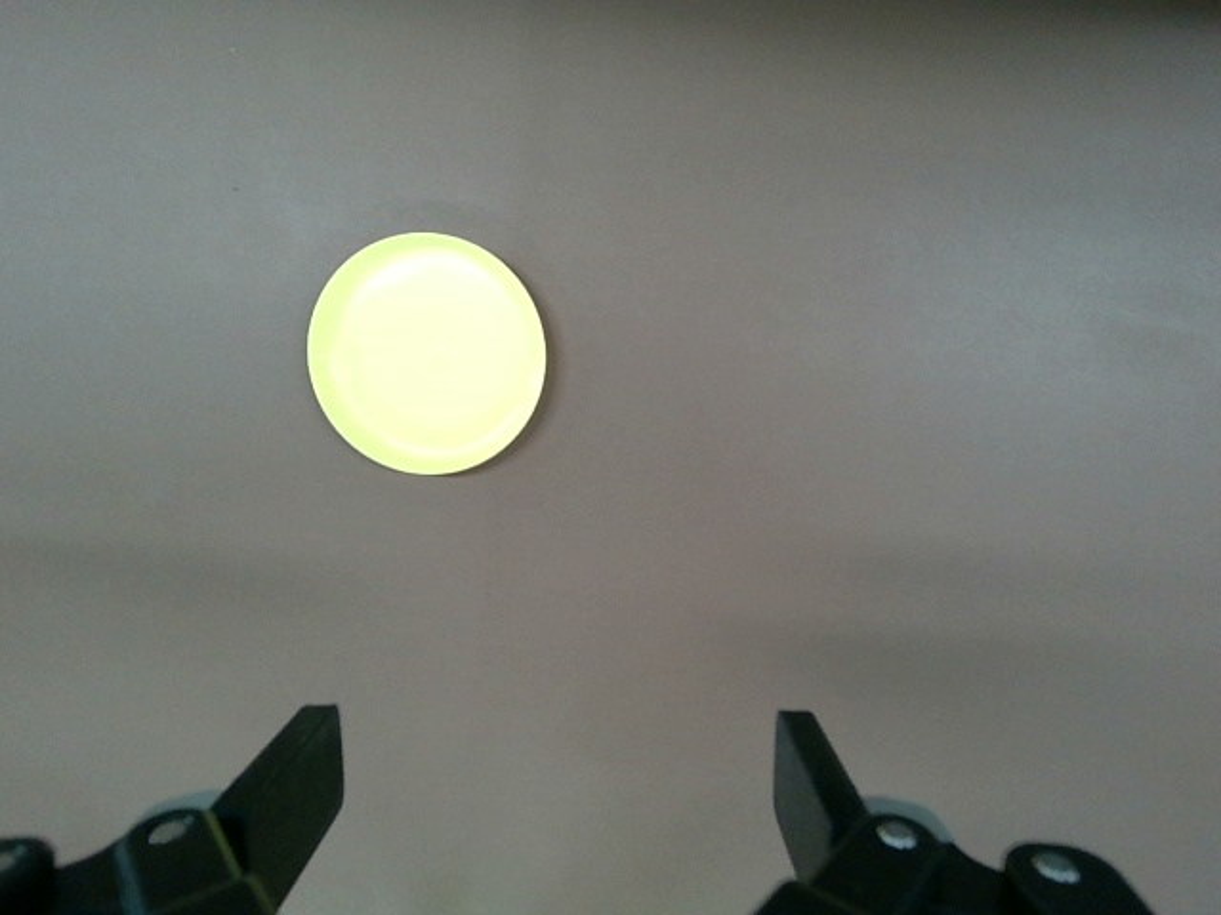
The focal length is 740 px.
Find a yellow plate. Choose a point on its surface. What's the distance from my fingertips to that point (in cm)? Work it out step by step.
Where the fingertips would meet: pixel (566, 729), depth: about 16.4 cm
Yellow plate: pixel (426, 347), depth: about 58.2 cm
Forward = object depth - fingertip depth = 58.2 - 16.4 = 41.8 cm
Right of the fingertips: about -13.8 cm
Down from the fingertips: about -14.9 cm
Distance = sqrt(forward^2 + right^2 + down^2) = sqrt(41.8^2 + (-13.8)^2 + (-14.9)^2) = 46.5 cm
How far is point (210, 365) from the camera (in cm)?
58.8
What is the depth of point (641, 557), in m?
0.593
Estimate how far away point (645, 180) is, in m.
0.563
